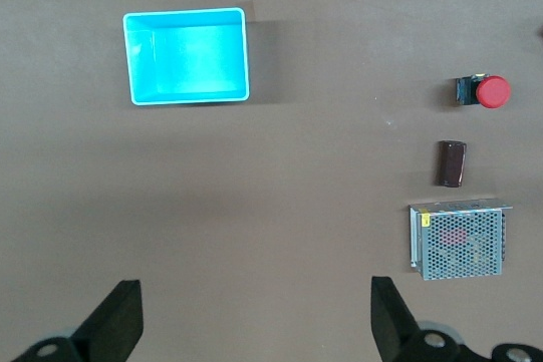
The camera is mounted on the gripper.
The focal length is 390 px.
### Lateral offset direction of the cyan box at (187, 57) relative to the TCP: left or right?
left

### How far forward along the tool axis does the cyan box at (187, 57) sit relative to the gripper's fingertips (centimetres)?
38.2

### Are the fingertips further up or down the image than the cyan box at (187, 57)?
down

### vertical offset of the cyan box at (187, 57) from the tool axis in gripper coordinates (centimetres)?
up: 14.3

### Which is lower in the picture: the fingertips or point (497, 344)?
point (497, 344)

